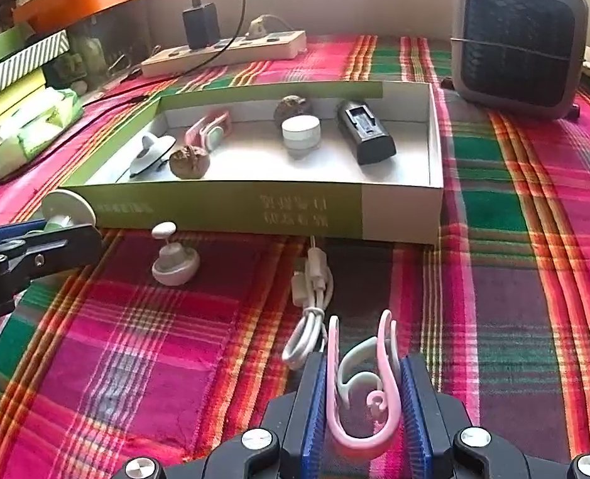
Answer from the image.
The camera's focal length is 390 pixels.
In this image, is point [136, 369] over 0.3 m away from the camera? No.
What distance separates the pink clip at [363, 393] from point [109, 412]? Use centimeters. Around 11.4 cm.
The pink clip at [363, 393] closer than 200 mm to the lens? Yes.
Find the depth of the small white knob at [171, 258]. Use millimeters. Around 185 mm.
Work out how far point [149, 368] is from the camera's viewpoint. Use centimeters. Around 15.9 cm.
